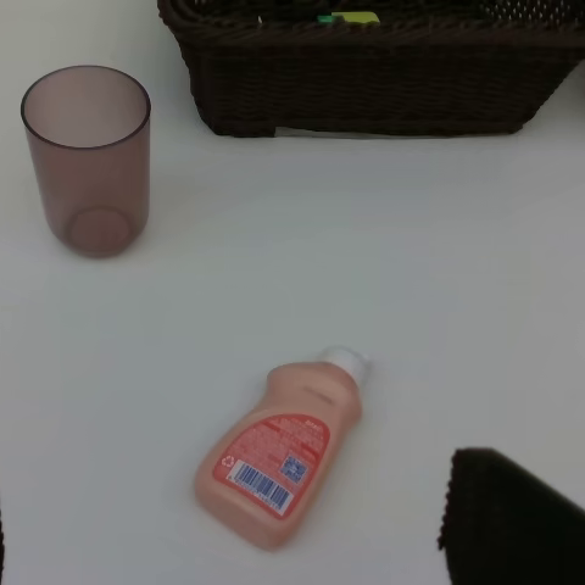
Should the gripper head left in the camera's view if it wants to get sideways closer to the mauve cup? yes
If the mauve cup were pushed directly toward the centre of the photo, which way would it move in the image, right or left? right
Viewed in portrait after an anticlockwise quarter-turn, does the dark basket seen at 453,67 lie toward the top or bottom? top
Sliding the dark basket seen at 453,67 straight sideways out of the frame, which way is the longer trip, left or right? left
